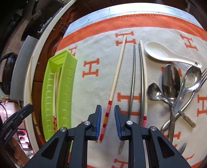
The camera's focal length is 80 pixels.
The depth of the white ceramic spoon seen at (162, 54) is 112 millimetres.
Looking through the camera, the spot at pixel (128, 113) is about 132 millimetres away.
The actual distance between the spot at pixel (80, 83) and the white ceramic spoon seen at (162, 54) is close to 192 millimetres.
